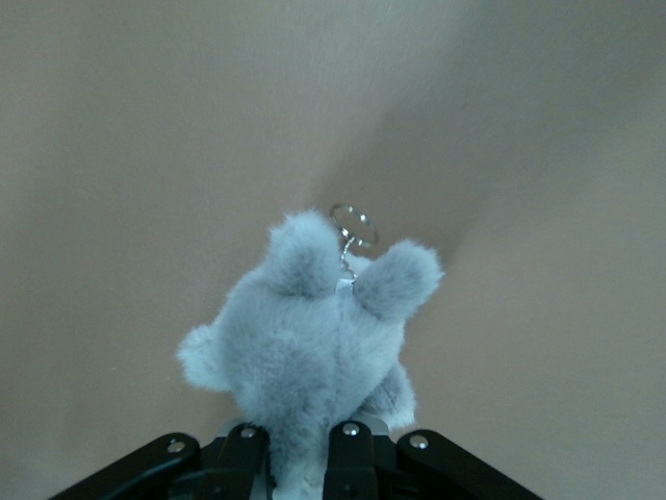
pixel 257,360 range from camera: 12.6 cm.
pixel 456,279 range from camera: 22.6 cm.
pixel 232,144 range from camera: 21.4 cm.
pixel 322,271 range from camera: 12.9 cm.
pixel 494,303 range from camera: 22.9 cm.
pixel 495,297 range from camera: 22.8 cm.
